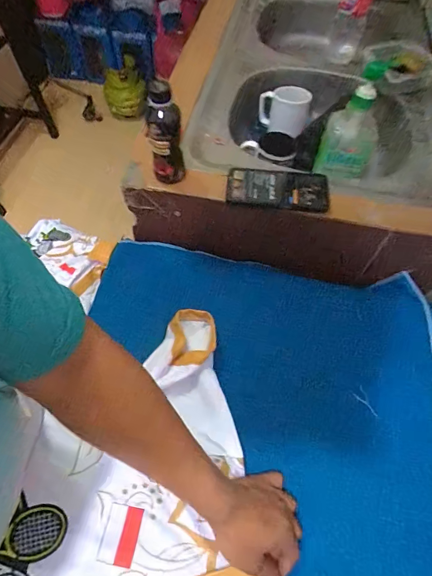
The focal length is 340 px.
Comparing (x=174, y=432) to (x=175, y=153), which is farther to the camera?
(x=175, y=153)

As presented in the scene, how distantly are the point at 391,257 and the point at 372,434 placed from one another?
1.018 feet

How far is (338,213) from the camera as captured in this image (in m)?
0.551

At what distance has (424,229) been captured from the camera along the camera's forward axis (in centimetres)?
54.6

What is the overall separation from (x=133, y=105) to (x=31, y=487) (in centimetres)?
215.9

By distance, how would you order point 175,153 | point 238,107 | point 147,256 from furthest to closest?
1. point 238,107
2. point 147,256
3. point 175,153

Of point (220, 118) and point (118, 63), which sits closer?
point (220, 118)

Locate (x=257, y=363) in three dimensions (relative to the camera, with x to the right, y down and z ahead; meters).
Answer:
(0.082, 0.149, 0.671)

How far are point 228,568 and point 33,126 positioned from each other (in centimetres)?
246.1

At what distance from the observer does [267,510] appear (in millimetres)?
394

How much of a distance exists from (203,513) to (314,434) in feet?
1.060

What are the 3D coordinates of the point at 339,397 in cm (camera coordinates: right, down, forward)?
(22.8, 20.2, 63.1)

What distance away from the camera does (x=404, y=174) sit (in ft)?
2.070

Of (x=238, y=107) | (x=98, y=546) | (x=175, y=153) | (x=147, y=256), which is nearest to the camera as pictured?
(x=98, y=546)

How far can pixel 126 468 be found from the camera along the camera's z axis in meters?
0.469

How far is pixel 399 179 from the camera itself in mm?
622

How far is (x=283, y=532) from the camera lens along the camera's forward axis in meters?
0.393

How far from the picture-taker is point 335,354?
0.644 m

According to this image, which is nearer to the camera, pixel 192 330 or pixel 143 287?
pixel 192 330

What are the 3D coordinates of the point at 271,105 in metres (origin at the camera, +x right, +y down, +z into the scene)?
(0.131, -0.434, 0.815)

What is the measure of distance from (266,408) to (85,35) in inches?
105.85

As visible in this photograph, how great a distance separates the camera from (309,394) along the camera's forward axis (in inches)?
25.53

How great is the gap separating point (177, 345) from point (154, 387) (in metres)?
0.182
